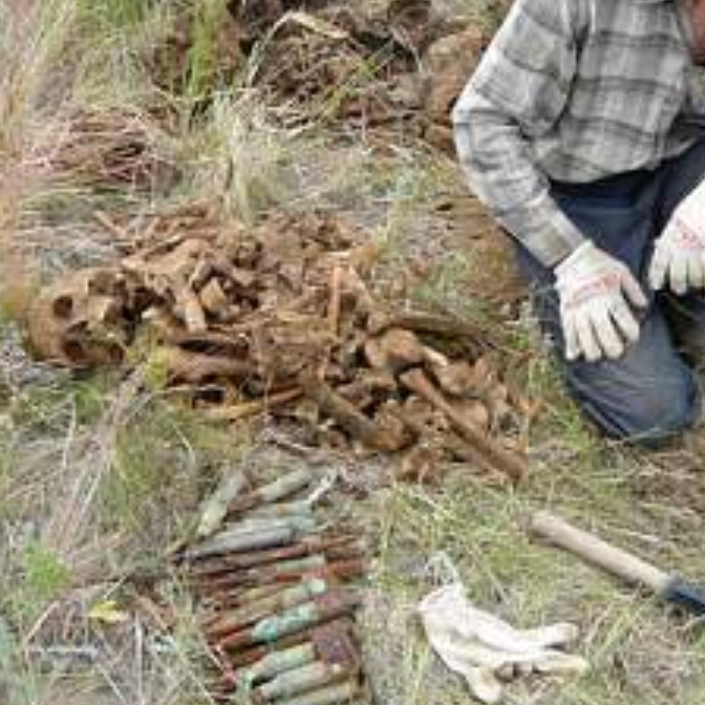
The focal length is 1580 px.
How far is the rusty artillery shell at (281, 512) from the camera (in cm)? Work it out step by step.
Edges: (243, 515), (315, 517)
Real size ≈ 14.6 cm
Size in the image = √((315 - 243)² + (517 - 515)²) = 72 px
Depth = focal length × real size / size in the image = 1580 × 14.6 / 72 = 320.4 cm
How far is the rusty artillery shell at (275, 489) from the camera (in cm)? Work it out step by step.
Edges: (238, 510), (314, 472)
Real size ≈ 17.6 cm
Size in the image = √((314 - 238)² + (510 - 472)²) = 85 px
Depth = focal length × real size / size in the image = 1580 × 17.6 / 85 = 327.2 cm
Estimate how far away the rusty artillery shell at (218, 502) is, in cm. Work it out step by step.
Edges: (242, 468), (196, 538)
Real size ≈ 16.7 cm
Size in the image = √((242 - 196)² + (538 - 468)²) = 84 px
Depth = focal length × real size / size in the image = 1580 × 16.7 / 84 = 314.1 cm
